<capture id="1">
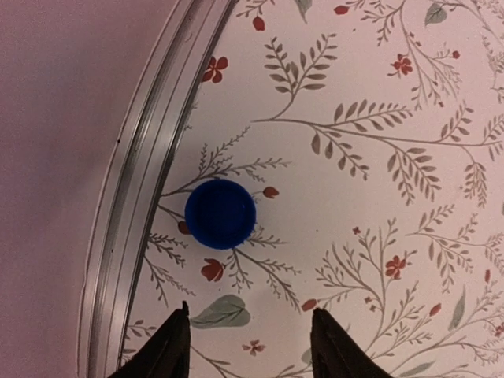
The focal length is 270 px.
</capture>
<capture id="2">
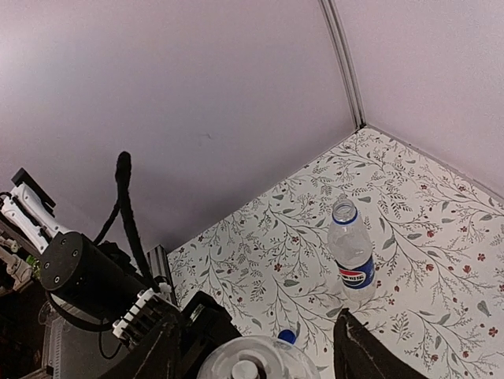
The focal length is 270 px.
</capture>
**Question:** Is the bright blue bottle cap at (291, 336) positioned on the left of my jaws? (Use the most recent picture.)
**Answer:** No

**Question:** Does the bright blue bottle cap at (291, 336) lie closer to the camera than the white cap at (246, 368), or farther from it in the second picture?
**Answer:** farther

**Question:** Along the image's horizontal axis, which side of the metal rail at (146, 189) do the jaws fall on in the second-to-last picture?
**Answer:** right

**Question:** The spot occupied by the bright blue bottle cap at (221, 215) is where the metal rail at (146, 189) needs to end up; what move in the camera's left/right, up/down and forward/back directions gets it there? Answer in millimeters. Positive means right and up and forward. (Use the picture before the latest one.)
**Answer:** [40, -11, -12]

